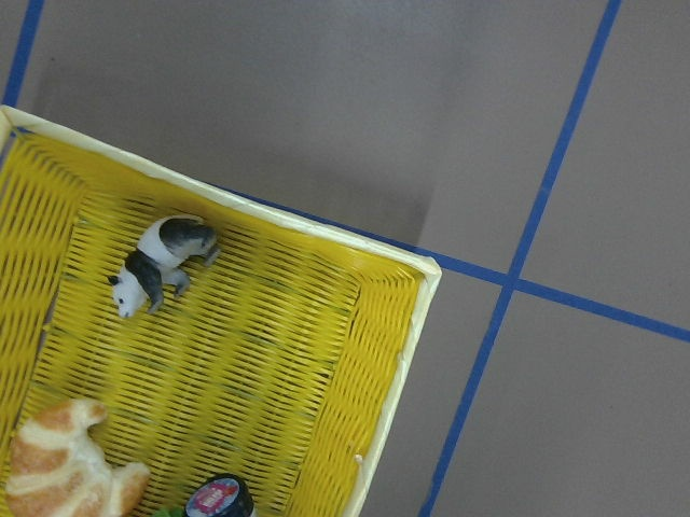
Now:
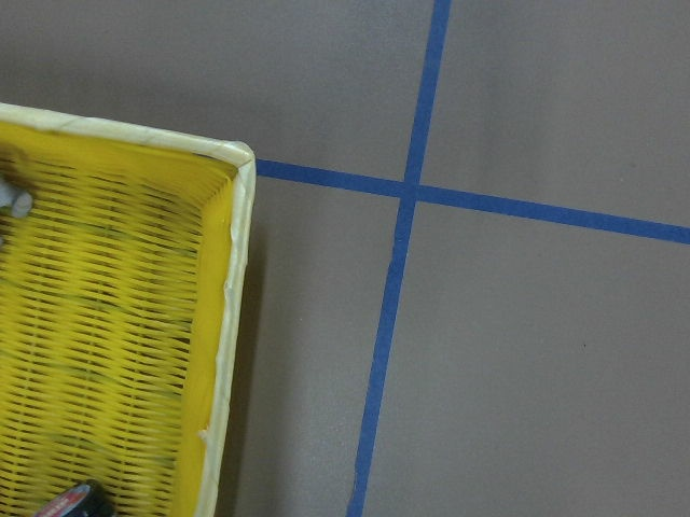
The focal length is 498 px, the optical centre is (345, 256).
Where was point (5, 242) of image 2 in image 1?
[190, 282]
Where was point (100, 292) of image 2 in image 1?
[261, 330]
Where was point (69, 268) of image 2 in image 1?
[238, 309]
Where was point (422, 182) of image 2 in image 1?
[521, 276]
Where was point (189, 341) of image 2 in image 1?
[328, 377]
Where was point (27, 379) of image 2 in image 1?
[187, 391]
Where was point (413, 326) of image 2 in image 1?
[493, 382]
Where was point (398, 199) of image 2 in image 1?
[500, 287]
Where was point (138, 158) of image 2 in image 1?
[341, 250]
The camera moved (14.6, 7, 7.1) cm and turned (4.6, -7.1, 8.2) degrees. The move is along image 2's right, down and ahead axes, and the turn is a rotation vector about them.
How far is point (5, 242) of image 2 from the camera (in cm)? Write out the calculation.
In image 1: (190, 282)
Lens distortion: small
With the camera's turn undone = (190, 282) rotated by (-4.6, 7.1, -8.2) degrees = (262, 338)
Parallax in x = 262 - 5 = 257 px
Pixels from centre = 262 - 345 = -83 px
Depth = (focal length × move right - pixels from centre × move ahead) / parallax = (498 × 14.6 - (-83) × 7.1) / 257 = (7270.8 - (-589.3)) / 257 = 7860.1 / 257 = 30.6 cm
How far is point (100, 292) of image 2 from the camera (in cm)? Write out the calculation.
In image 1: (261, 330)
Lens distortion: small
With the camera's turn undone = (261, 330) rotated by (-4.6, 7.1, -8.2) degrees = (337, 377)
Parallax in x = 337 - 100 = 237 px
Pixels from centre = 337 - 345 = -8 px
Depth = (focal length × move right - pixels from centre × move ahead) / parallax = (498 × 14.6 - (-8) × 7.1) / 237 = (7270.8 - (-56.8)) / 237 = 7327.6 / 237 = 30.9 cm
